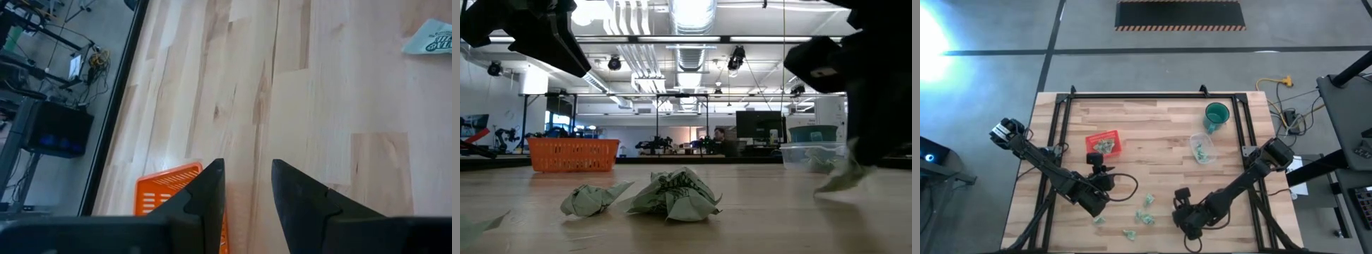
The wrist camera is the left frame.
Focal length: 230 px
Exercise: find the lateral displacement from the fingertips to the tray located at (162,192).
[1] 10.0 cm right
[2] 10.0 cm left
2
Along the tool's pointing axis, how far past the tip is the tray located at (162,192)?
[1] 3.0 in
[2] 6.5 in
2
